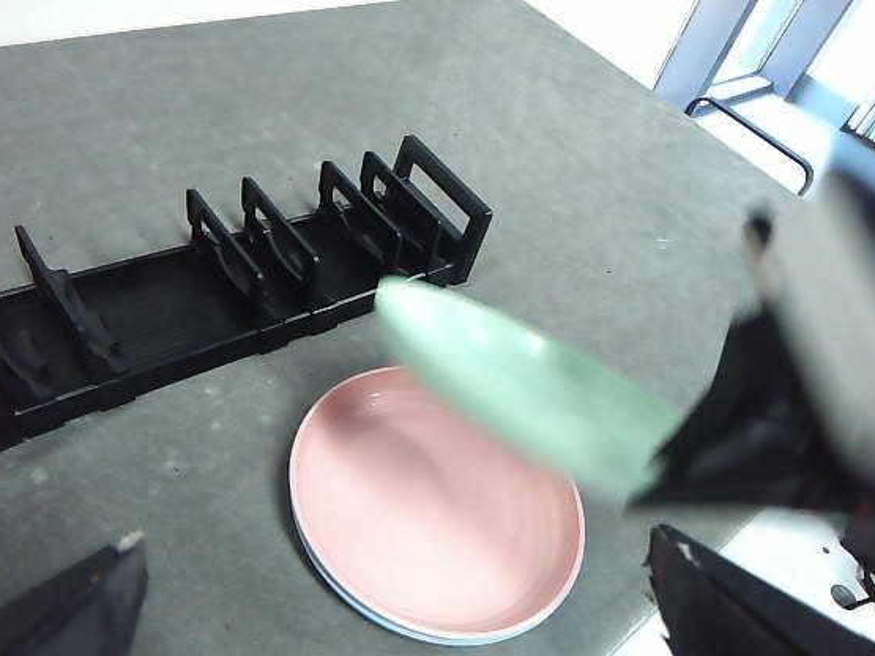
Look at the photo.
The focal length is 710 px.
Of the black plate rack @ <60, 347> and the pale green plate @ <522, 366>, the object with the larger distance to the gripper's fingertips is the black plate rack.
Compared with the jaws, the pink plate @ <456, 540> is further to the right in the image.
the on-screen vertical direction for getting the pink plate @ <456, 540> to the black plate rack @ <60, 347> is up
